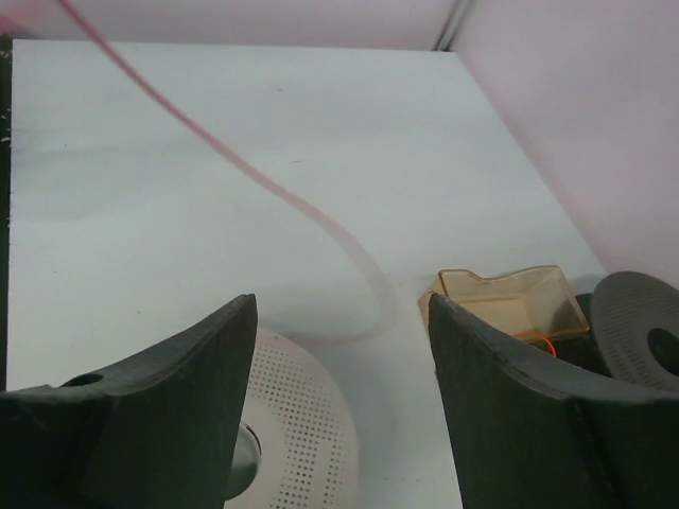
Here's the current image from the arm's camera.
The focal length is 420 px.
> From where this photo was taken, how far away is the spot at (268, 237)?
47.3 cm
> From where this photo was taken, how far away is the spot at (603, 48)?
55.2 cm
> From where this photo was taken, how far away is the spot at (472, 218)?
57.2 cm
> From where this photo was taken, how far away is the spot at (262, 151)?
53.8 cm
